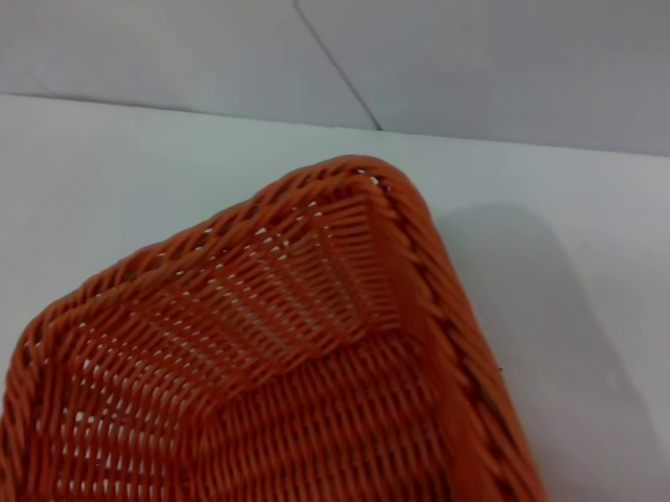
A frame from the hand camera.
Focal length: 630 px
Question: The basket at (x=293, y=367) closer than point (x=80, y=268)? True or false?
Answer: true

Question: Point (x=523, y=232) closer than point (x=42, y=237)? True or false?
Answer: true

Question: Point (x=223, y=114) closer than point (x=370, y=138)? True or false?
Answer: false

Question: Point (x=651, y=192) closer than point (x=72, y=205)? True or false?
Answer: true

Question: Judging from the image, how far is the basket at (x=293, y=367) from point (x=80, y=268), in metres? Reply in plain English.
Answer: Taking depth into account, the basket at (x=293, y=367) and point (x=80, y=268) are 0.215 meters apart.

